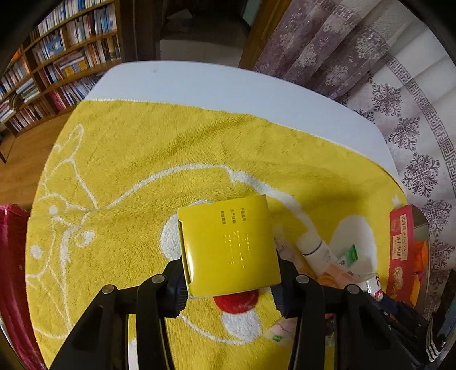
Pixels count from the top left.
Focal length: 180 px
- Is the flat yellow box's width under 70 mm? Write 1 for yes and 0 for no.
- 1
- Straight-line distance, the white table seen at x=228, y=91 to the flat yellow box seen at x=229, y=244? Tell me briefly.
- Approximately 278 mm.
- Work out how far the yellow towel is from the camera's viewpoint. Answer in a sentence.
- The yellow towel sits about 178 mm away.
- Find the depth of the white table. Answer in a sentence.
- The depth is 261 mm.
